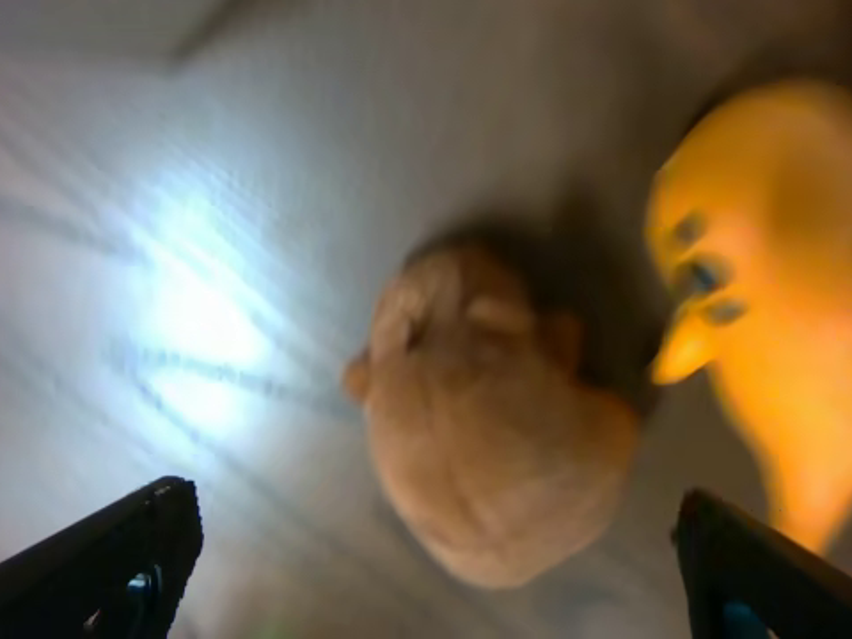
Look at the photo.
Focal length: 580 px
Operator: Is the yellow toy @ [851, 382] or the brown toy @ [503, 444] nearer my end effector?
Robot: brown toy
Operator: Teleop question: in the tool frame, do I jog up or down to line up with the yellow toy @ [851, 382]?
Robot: down
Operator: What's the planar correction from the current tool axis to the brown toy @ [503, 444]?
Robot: 22 mm right, 40 mm down
